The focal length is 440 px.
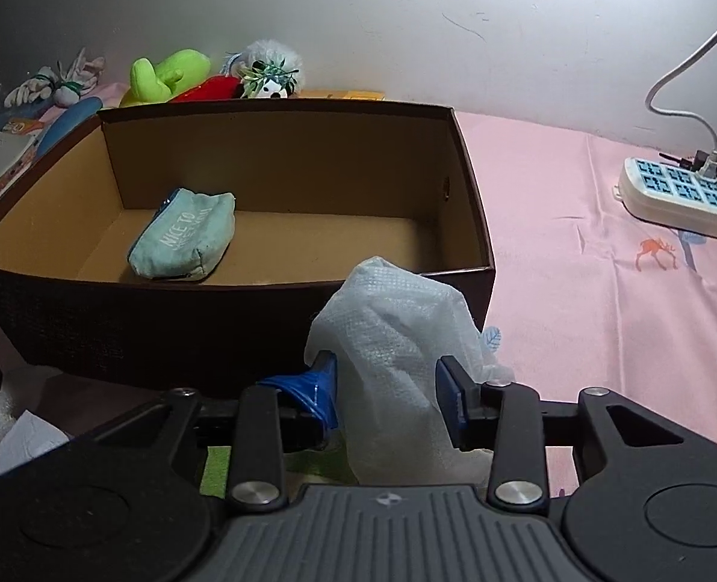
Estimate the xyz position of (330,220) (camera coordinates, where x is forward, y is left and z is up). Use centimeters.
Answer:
(39.6, 2.5, 6.2)

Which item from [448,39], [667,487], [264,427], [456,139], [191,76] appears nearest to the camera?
[667,487]

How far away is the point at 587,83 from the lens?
50.3 cm

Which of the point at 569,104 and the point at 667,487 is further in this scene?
the point at 569,104

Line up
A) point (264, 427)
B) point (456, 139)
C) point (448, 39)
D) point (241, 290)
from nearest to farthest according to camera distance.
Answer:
point (264, 427)
point (241, 290)
point (456, 139)
point (448, 39)

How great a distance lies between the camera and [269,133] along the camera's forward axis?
13.83 inches

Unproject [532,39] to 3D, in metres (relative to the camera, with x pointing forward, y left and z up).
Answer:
(0.490, -0.226, 0.328)

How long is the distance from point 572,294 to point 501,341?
0.08 metres

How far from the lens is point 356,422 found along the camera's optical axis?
5.44 inches

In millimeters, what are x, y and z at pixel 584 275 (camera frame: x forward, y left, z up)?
(338, -187, 10)

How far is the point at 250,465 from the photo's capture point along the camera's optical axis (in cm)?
6.7

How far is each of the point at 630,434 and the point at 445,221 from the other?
28.8 centimetres

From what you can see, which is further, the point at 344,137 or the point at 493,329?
the point at 344,137

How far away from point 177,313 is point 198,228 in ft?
0.57

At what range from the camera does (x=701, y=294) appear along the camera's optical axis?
303mm

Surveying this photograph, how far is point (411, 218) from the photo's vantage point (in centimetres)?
39.8

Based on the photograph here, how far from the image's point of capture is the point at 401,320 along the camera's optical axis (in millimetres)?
134

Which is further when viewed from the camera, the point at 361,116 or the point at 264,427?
the point at 361,116

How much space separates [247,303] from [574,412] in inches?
5.37

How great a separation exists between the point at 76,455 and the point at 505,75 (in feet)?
2.04

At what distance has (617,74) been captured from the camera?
480 millimetres

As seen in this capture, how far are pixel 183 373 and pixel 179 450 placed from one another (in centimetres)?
18.1

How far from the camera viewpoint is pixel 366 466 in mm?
142
